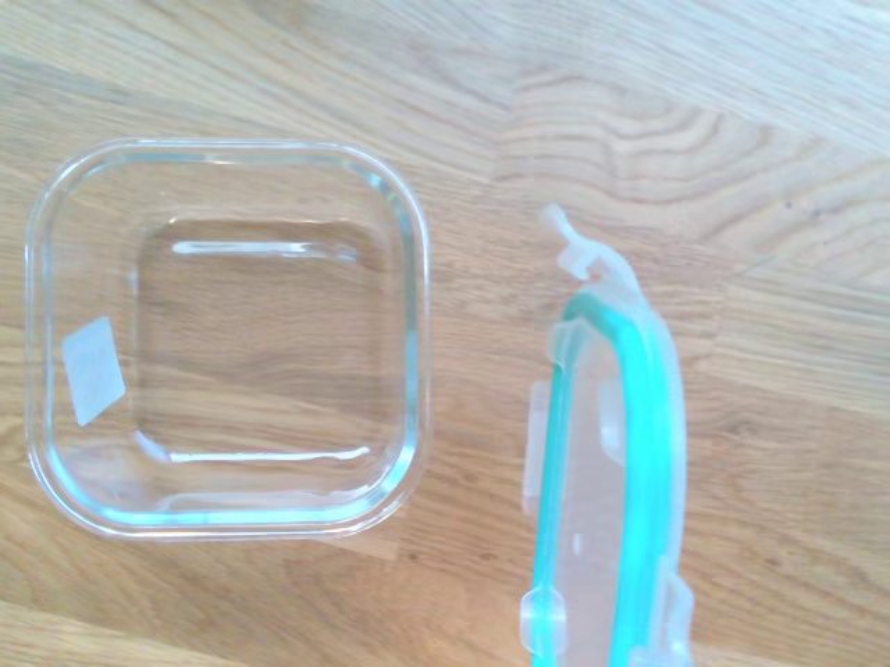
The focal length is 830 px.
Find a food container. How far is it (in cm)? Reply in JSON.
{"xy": [230, 311], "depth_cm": 32.2}
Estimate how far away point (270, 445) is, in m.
0.321
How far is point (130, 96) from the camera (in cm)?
32.5
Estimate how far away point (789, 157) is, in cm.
33.0
